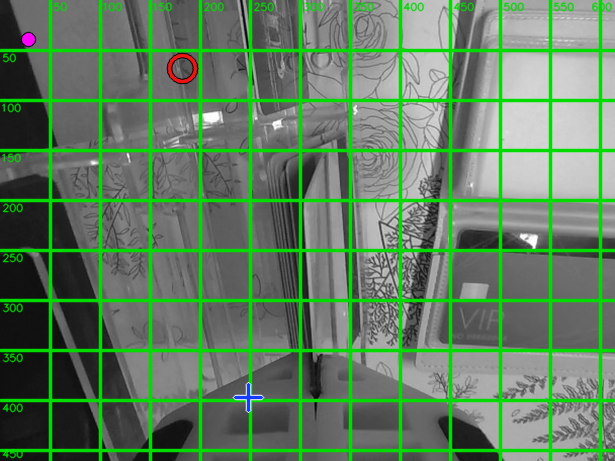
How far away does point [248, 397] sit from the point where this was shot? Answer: Around 71 mm.
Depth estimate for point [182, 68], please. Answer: Around 144 mm.
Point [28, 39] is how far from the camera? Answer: Around 73 mm.
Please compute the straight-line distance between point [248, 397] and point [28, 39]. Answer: Around 78 mm.
